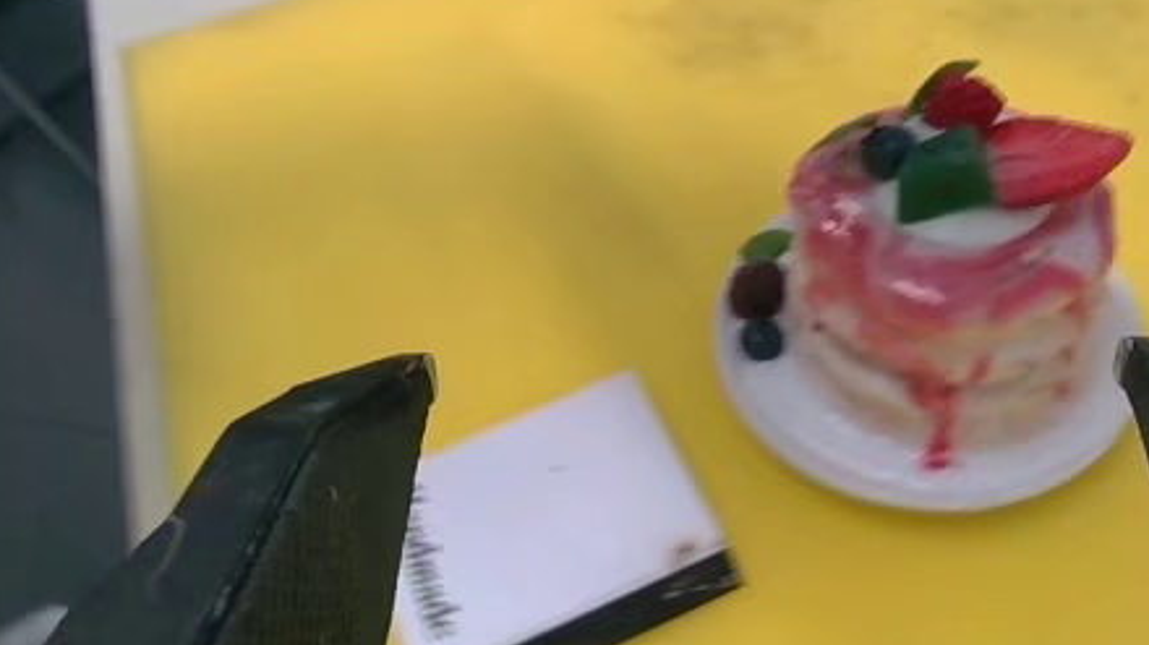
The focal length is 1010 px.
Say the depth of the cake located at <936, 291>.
0.232 m
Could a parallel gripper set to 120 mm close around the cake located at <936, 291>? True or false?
true
